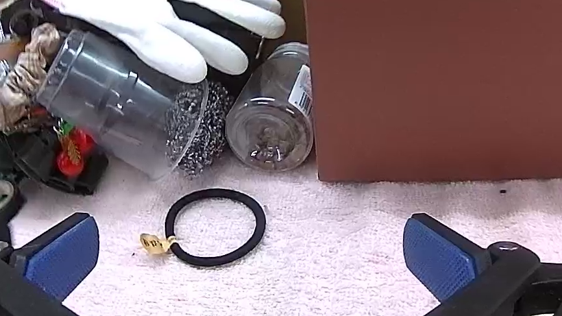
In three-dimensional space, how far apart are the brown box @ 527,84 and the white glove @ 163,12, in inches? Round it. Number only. 7
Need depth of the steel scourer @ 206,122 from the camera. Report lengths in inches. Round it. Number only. 10
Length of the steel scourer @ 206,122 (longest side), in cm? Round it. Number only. 5
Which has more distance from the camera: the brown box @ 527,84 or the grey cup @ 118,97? grey cup
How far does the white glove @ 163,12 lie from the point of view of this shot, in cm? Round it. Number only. 25
